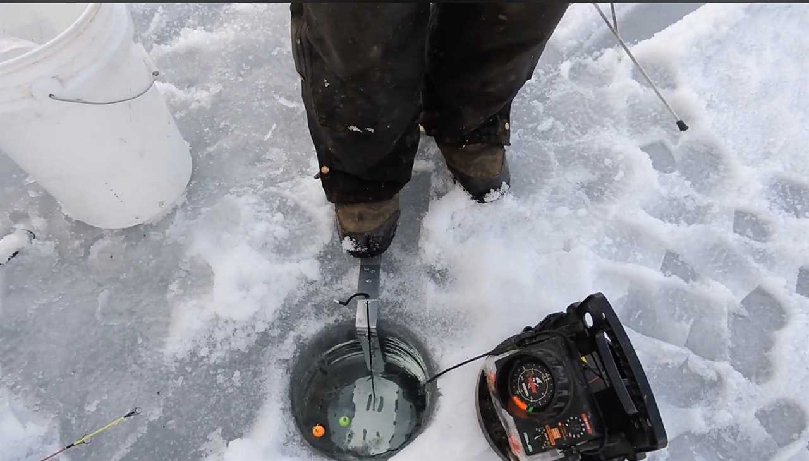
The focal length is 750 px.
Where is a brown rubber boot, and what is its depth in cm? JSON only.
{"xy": [479, 169], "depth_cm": 127.2}
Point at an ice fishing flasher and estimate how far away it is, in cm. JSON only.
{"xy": [569, 391], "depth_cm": 93.9}
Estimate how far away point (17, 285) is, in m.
1.250
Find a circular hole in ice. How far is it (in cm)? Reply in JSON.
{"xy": [358, 397], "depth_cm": 123.9}
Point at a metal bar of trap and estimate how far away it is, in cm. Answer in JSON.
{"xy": [370, 312], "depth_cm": 115.4}
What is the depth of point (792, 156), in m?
1.384
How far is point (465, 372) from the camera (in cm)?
115.7
